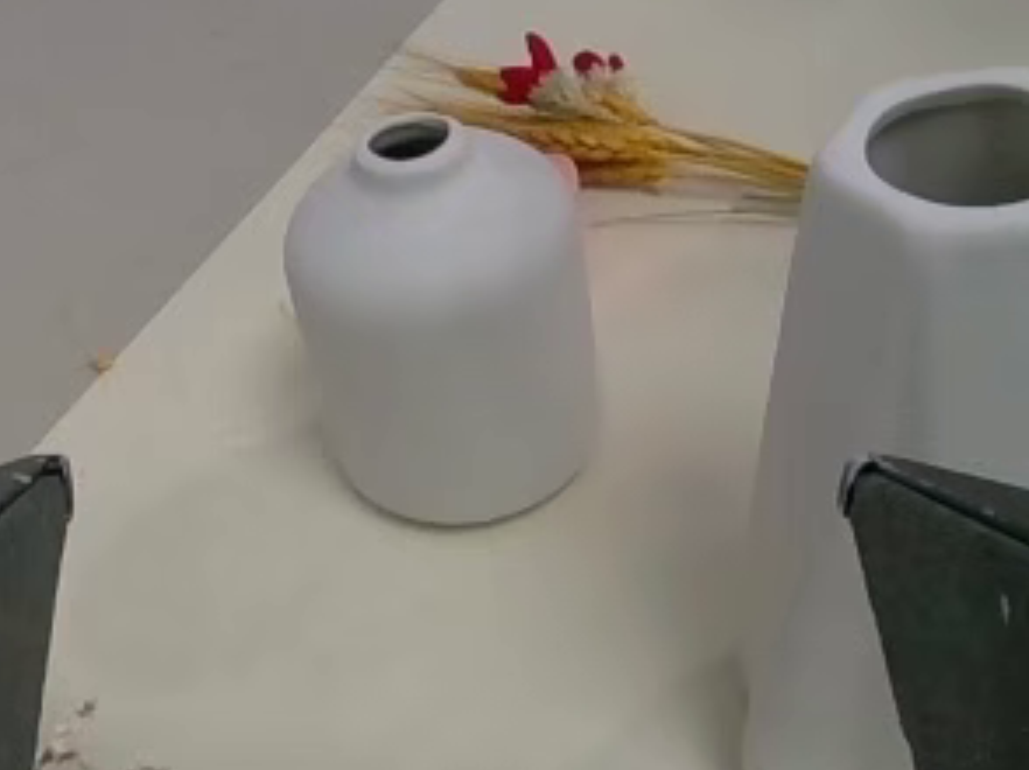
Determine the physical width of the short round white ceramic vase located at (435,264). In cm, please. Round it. 7 cm.
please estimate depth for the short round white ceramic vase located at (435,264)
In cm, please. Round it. 30 cm.
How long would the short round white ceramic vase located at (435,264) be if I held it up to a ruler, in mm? 99 mm.
